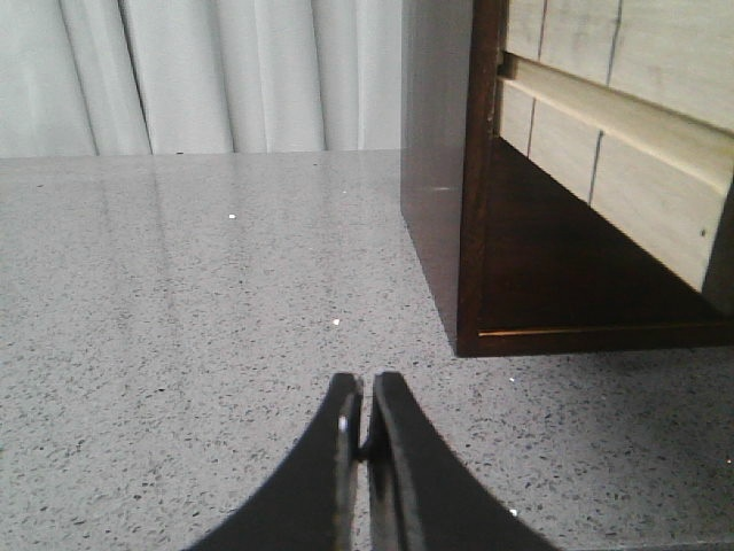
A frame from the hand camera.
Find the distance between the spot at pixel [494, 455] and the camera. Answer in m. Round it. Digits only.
0.23

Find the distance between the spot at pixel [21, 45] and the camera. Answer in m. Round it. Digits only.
0.70

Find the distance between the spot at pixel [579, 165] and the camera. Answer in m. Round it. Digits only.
0.18

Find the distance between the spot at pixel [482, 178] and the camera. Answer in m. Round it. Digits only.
0.26

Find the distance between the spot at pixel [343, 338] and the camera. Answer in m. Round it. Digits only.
0.32

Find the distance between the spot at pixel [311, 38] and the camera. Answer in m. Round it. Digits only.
0.71

